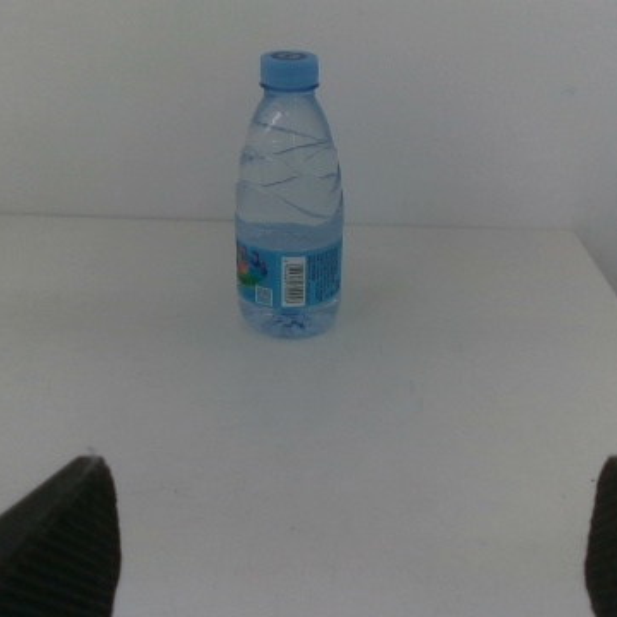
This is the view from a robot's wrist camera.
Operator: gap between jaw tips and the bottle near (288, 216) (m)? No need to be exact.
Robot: Roughly 0.34 m
